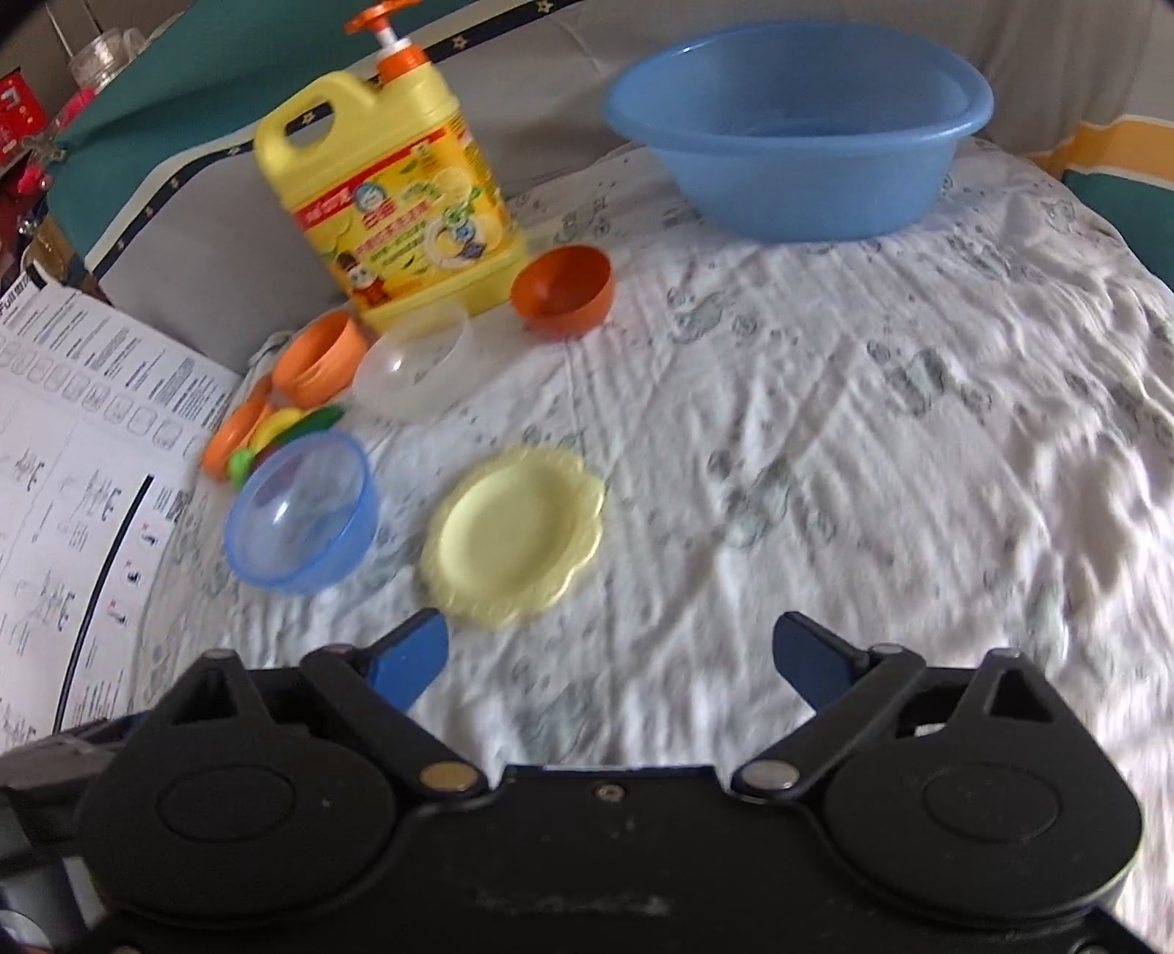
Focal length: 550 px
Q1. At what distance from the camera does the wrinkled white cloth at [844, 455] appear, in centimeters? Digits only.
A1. 22.3

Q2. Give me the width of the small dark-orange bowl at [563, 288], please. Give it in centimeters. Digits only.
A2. 6.4

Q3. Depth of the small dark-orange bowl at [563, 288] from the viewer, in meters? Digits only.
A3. 0.341

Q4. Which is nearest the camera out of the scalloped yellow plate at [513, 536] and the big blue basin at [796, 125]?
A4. scalloped yellow plate

